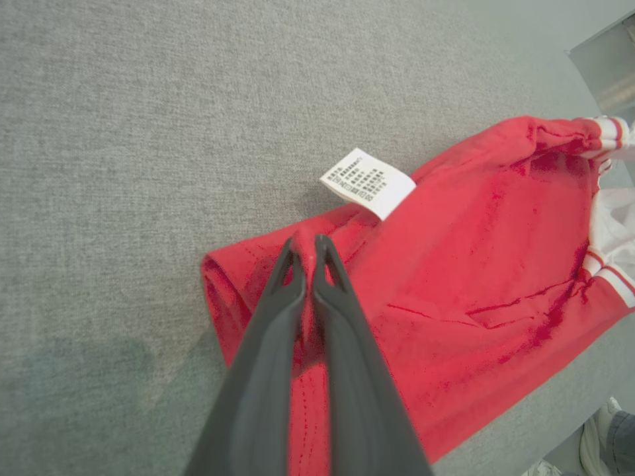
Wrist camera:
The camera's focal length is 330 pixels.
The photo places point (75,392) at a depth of 96 millimetres.
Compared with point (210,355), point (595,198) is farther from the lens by 193 millimetres.
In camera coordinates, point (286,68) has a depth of 165 millimetres.
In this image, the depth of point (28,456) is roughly 88 millimetres.
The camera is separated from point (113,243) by 108 millimetres.
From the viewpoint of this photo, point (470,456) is 185 millimetres away.
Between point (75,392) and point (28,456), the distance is 21 millimetres.
